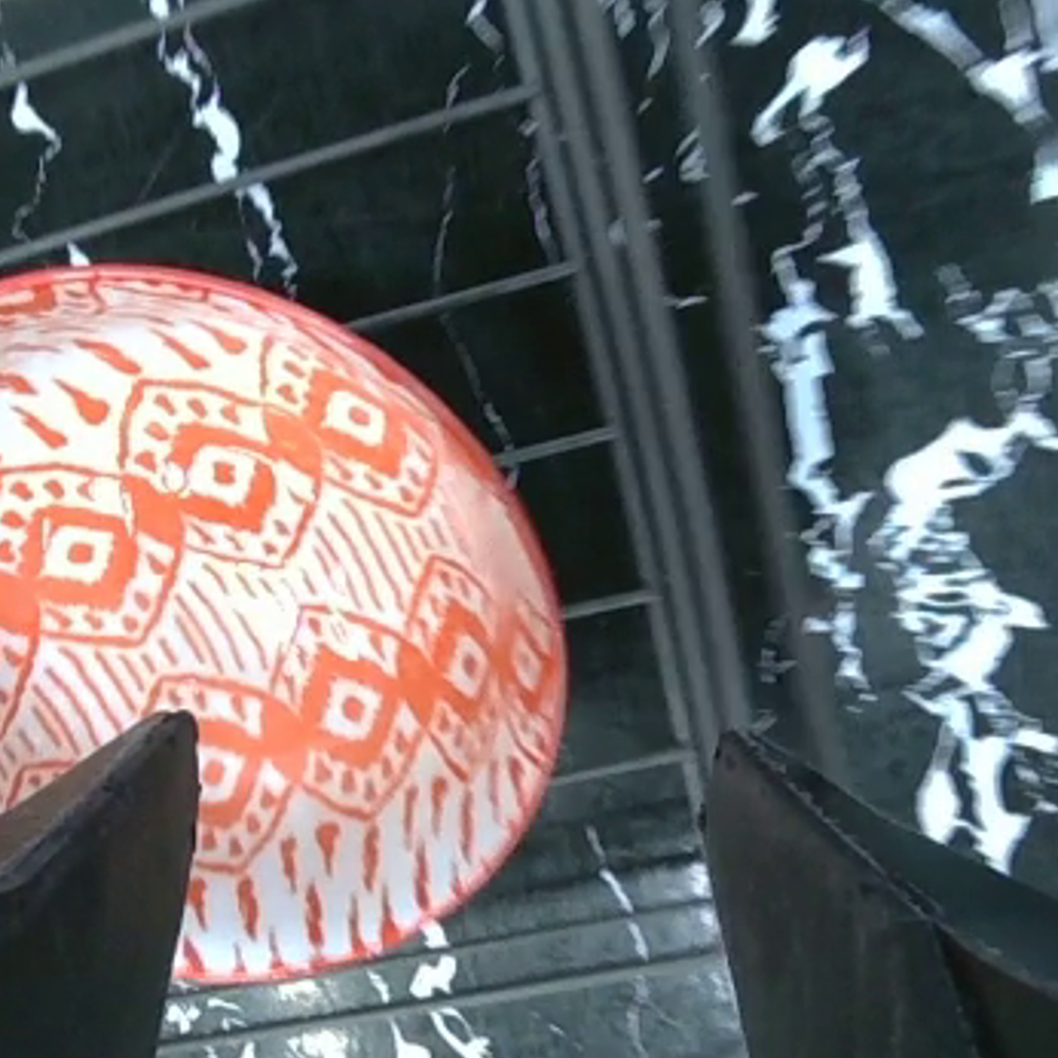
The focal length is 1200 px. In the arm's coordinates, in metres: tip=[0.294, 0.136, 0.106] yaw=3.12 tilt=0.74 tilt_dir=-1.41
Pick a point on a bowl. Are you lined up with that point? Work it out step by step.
Bowl: at (169, 619)
Spot straight below the gripper: (487, 684)
Gap right in the image ≈ -0.058 m
Gap up in the image ≈ 0.007 m
Image right, in the arm's axes = (cos(yaw), sin(yaw)) = (cos(3.12), sin(3.12)) = (-1.000, 0.022)
Image up, in the arm's axes = (-sin(yaw), cos(yaw)) = (-0.022, -1.000)
Move = gap right × image right + gap up × image up = -0.058 × (-1.000, 0.022) + 0.007 × (-0.022, -1.000) = (0.058, -0.008) m
Goal = tip + move = (0.294, 0.136) + (0.058, -0.008) = (0.352, 0.128) m
Distance to move = √(0.058² + (-0.008)²) = 0.059 m
Lined up (within 0.02 m)? 0.059 ≥ 0.02, so no
